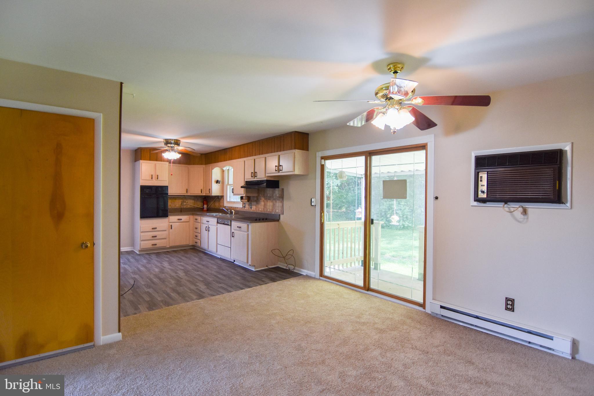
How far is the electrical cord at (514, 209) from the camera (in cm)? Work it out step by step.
Edges: (501, 206), (527, 211)
Physical span ≈ 26.2 cm
Apparent span = sqrt((527 - 501)^2 + (211 - 206)^2) = 26 px
Focal length ≈ 260 px
Distance from the camera = focal length * physical span / apparent span = 260 * 26.2 / 26 = 262.0 cm
